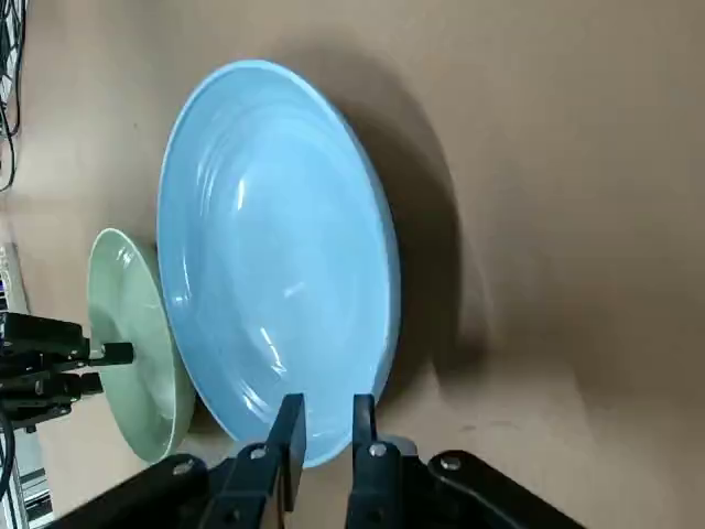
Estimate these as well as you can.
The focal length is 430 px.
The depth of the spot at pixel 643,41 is 11.1 centimeters.
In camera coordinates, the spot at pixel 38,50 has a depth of 52.8 centimeters.
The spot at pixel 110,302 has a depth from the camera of 39.9 centimeters.
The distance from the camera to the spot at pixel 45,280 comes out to 66.9 centimeters.
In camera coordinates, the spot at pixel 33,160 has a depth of 62.0 centimeters.
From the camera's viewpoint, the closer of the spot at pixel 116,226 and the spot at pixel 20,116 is the spot at pixel 116,226.
